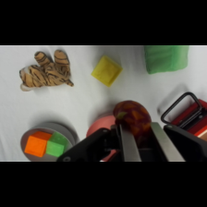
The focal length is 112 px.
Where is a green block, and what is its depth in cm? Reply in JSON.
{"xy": [166, 57], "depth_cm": 25.1}
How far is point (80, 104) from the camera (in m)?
0.36
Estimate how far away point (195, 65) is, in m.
0.29
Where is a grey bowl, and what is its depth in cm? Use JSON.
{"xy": [46, 142], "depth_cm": 35.1}
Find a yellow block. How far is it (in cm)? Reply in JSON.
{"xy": [107, 70], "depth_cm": 26.5}
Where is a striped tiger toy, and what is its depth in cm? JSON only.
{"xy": [46, 71], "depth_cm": 24.0}
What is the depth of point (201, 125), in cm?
26.4
